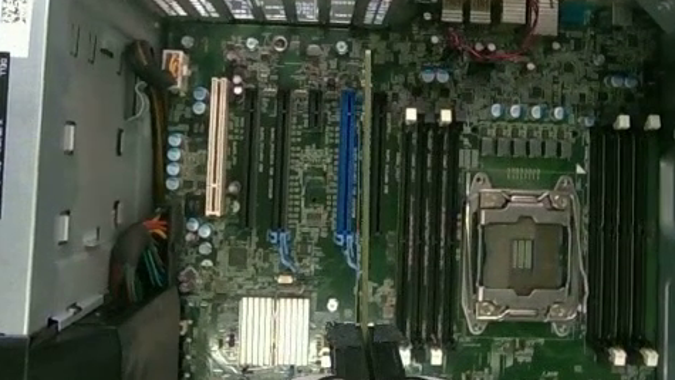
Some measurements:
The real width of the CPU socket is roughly 7.8 centimetres.
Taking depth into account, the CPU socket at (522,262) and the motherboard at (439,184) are 7.3 centimetres apart.
